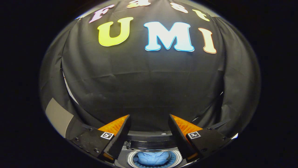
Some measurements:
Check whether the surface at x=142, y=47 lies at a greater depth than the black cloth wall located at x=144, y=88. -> No.
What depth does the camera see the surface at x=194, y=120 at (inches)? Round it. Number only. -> 34
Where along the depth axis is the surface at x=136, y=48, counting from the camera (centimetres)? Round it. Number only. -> 48
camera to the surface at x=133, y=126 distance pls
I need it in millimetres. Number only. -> 834
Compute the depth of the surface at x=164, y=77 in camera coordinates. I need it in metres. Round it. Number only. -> 0.56
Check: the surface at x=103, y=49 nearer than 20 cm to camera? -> No.
